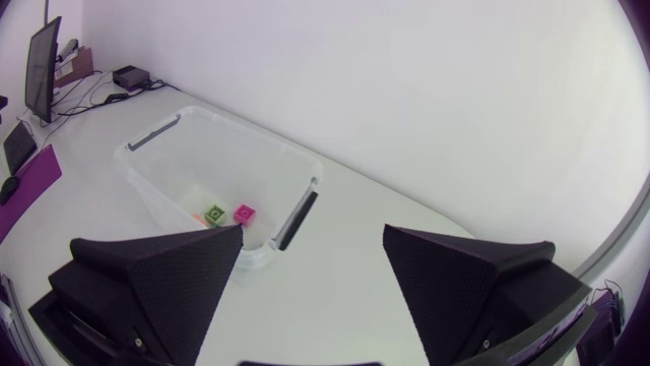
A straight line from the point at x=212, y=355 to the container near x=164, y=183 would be 12.4 in long.
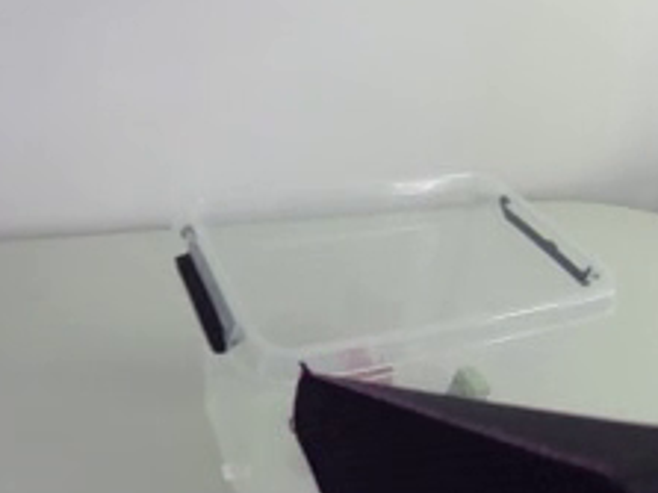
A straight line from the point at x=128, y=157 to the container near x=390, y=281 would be 13.6 in long.
